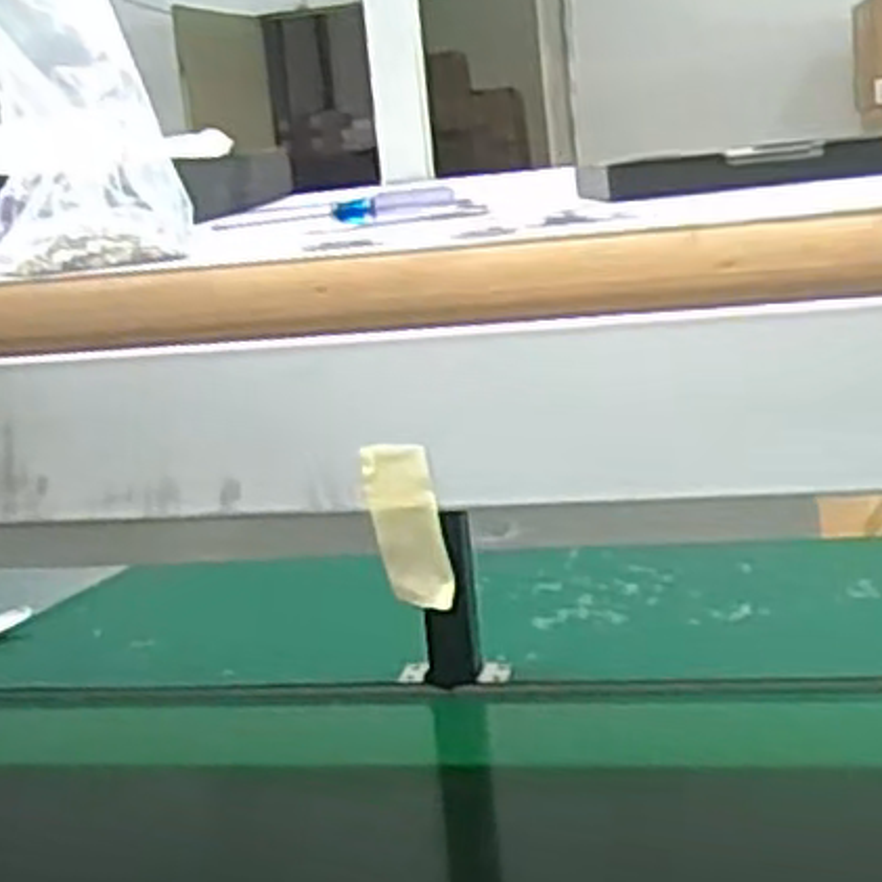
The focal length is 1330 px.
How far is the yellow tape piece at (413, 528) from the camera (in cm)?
29.2
